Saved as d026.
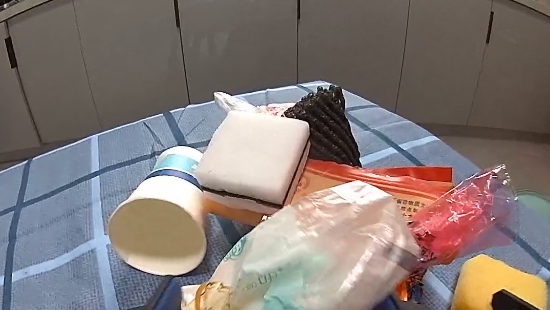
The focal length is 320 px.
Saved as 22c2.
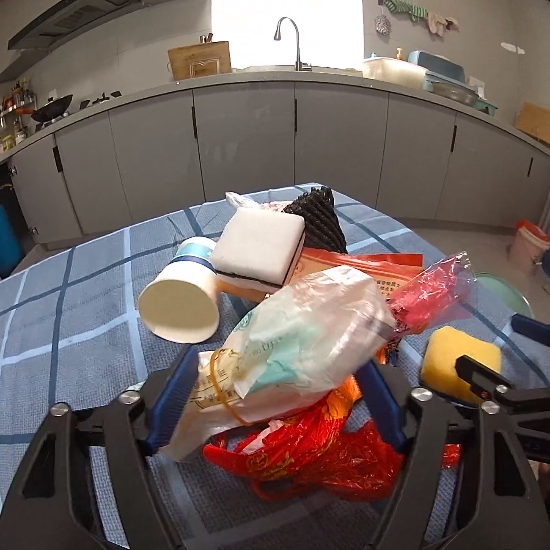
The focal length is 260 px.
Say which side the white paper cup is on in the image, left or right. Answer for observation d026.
left
